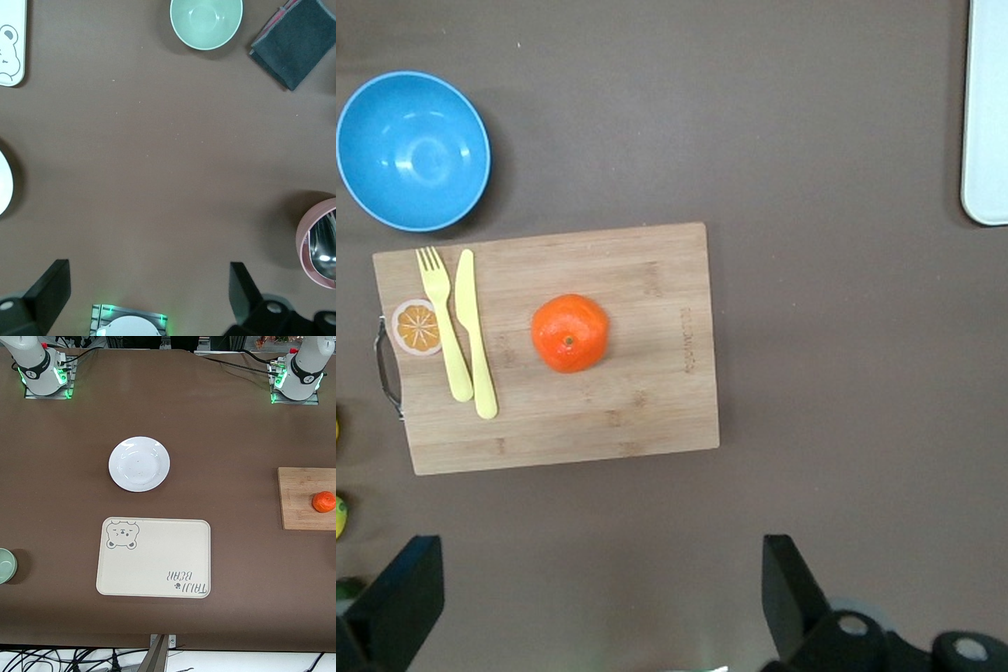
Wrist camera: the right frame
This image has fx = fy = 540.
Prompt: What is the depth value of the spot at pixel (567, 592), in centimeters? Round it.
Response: 61 centimeters

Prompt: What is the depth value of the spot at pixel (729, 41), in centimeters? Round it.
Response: 52 centimeters

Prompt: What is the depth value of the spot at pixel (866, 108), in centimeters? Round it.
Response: 54 centimeters

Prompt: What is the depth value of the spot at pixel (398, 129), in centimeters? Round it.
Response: 49 centimeters

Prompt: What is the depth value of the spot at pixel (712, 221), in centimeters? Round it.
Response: 55 centimeters

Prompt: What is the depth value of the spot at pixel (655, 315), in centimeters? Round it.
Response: 55 centimeters

